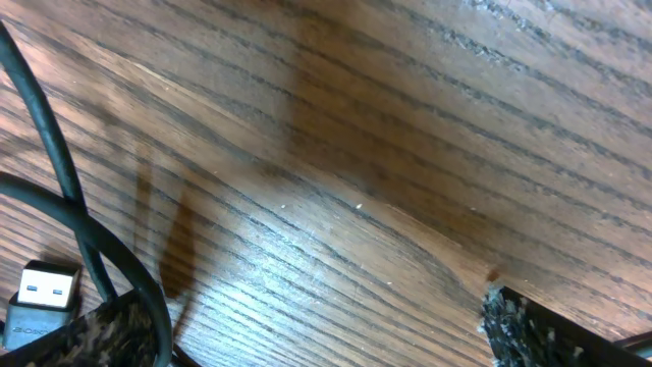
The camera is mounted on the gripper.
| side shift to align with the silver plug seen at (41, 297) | 0.08 m left. |
